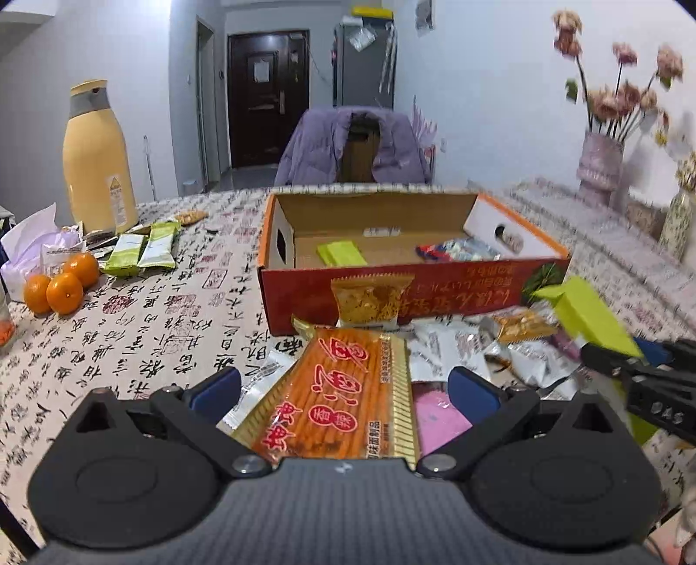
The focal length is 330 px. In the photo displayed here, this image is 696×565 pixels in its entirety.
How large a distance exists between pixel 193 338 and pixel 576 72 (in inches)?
50.97

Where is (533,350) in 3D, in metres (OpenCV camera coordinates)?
(0.155, 0.049, 0.233)

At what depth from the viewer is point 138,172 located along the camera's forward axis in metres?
2.288

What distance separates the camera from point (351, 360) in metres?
0.211

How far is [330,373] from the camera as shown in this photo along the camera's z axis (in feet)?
0.632

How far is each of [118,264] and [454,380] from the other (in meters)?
0.428

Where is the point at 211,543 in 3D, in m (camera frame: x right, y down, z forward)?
(-0.021, 0.039, 0.035)

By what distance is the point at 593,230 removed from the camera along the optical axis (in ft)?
1.835

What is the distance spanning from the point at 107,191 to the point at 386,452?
1.981 feet

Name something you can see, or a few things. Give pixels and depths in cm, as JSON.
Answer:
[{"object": "tall yellow flask", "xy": [98, 161], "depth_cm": 41.8}, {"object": "long orange stick-snack packet", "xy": [343, 391], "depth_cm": 18.2}, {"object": "open red cardboard box", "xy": [435, 300], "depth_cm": 29.5}]

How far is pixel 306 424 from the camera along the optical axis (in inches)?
6.03

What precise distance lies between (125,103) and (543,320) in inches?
121.26

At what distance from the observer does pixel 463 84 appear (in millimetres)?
1485

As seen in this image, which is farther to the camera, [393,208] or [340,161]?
[340,161]

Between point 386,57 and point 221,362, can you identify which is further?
point 386,57

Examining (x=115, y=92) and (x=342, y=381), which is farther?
(x=115, y=92)

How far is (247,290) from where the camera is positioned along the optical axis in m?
0.355

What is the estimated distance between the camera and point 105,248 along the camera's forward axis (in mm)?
414
